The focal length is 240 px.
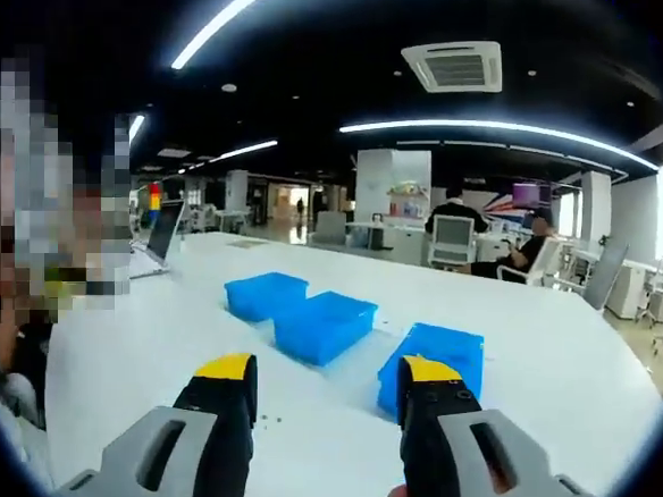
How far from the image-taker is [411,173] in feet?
12.628

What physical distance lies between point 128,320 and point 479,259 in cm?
301.5

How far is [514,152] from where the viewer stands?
3.676 m

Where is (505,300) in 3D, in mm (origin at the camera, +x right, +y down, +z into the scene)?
(544, 162, 596)

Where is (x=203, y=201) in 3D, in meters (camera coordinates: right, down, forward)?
(-2.928, -1.080, 4.908)

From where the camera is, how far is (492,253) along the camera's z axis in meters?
2.380

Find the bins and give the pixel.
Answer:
(265, 293)

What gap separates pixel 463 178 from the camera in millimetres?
4638

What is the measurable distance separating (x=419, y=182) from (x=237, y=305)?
3.899m

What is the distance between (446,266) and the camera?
2.398m

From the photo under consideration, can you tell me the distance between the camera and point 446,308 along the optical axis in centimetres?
56.3

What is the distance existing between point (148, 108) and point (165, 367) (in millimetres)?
4259

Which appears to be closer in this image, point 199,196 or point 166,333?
point 166,333

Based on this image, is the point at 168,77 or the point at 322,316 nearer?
the point at 322,316

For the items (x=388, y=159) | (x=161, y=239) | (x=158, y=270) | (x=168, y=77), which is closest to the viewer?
(x=158, y=270)

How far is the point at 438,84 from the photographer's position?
6.419ft

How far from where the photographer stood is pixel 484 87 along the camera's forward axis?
173.9 centimetres

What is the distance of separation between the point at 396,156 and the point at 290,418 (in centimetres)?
442.3

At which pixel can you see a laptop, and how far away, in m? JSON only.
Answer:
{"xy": [161, 236], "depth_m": 0.757}
